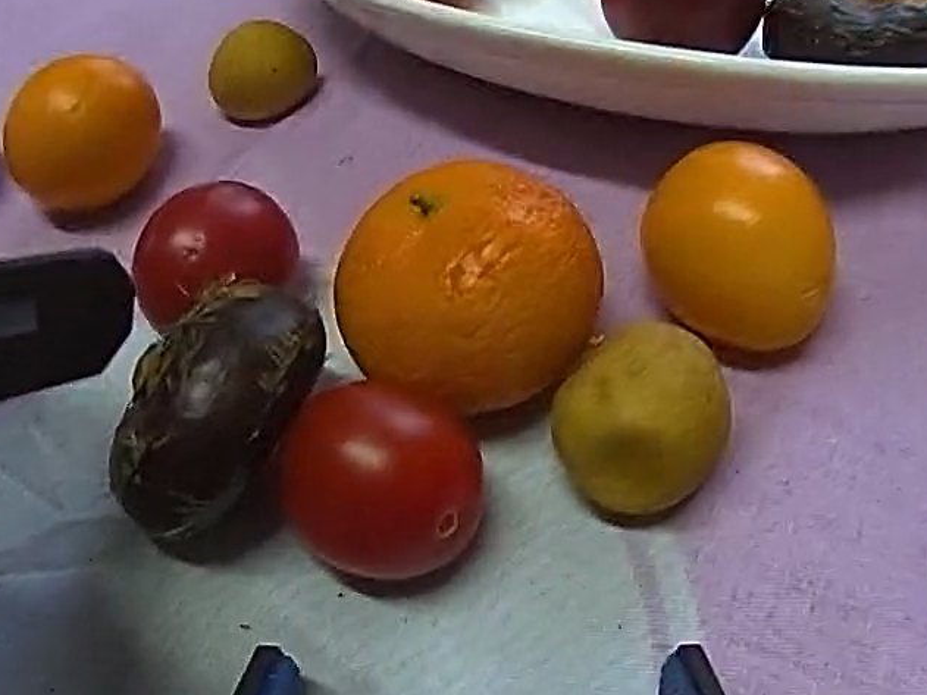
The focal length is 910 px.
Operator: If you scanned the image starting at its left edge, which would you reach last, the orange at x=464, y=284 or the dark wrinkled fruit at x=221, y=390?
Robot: the orange
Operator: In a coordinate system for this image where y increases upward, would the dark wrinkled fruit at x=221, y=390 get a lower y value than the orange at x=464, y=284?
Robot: yes
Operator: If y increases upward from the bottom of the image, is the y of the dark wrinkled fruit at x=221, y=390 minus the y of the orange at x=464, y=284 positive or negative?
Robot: negative
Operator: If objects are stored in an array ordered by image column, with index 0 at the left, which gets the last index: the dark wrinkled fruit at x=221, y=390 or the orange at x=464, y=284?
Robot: the orange
